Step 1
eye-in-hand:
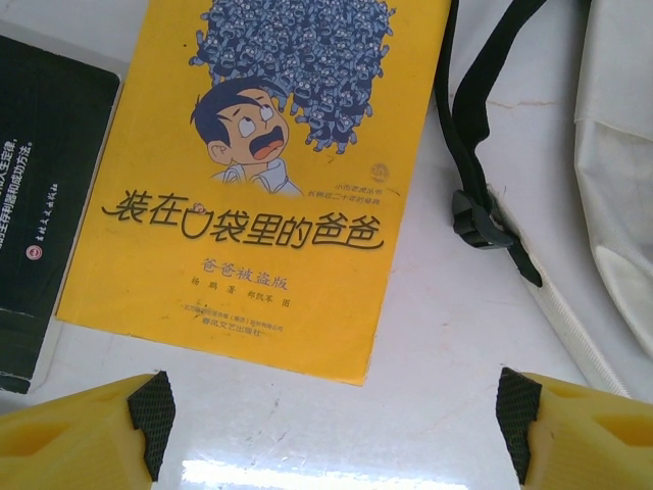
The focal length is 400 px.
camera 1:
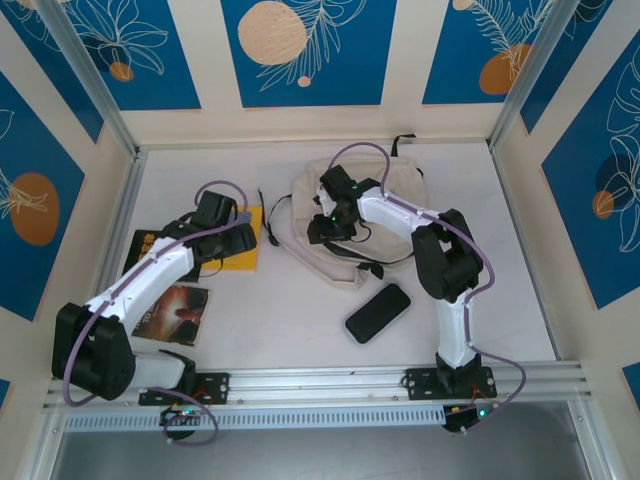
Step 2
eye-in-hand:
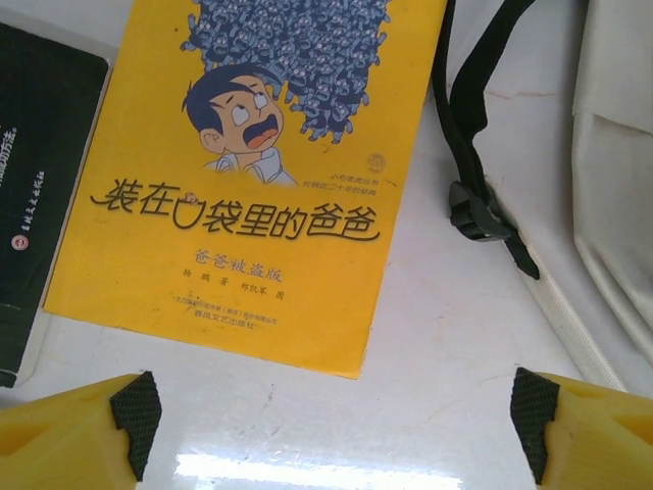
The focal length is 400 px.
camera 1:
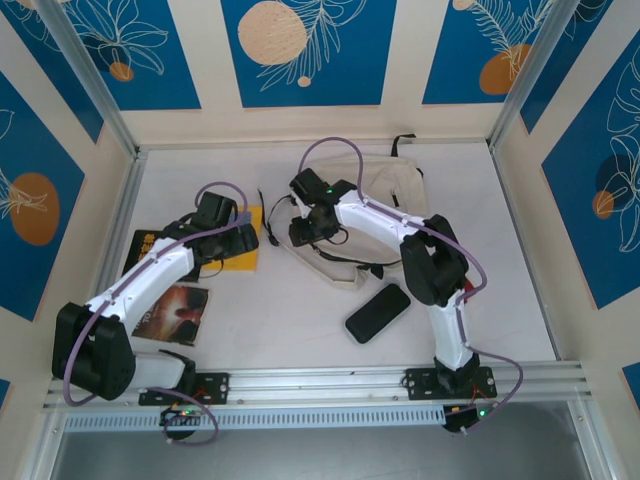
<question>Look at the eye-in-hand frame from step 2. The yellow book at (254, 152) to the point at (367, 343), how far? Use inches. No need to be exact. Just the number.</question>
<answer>4</answer>
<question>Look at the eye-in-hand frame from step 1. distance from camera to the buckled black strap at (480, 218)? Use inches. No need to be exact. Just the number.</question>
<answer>8</answer>
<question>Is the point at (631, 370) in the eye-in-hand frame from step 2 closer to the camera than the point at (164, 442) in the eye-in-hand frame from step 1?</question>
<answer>no</answer>
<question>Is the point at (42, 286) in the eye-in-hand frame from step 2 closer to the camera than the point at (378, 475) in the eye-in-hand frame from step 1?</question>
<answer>yes</answer>
